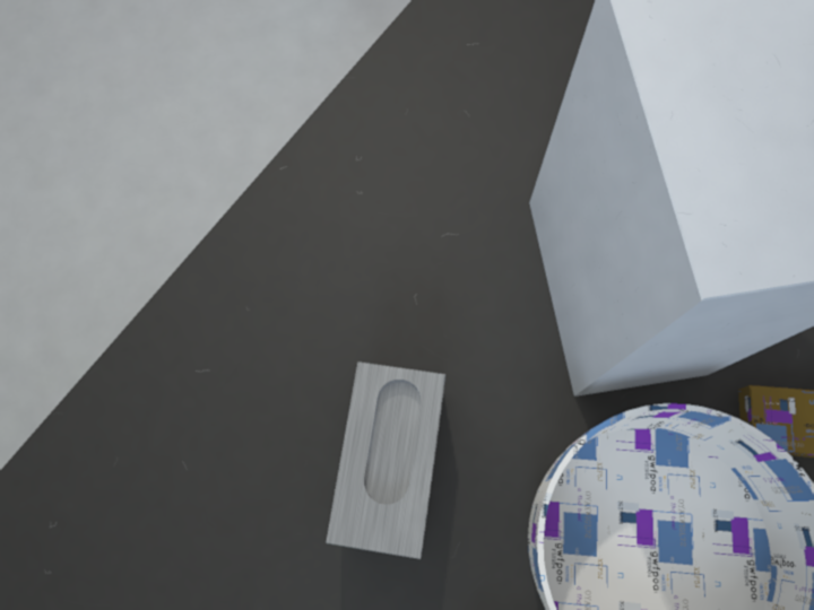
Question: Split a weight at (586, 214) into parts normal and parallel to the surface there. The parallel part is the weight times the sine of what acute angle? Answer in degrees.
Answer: 90

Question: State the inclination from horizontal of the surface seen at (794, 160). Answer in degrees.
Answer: 0

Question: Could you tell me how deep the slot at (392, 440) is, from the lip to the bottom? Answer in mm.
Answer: 11

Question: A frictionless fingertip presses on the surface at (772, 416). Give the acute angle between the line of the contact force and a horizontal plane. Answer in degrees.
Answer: 90

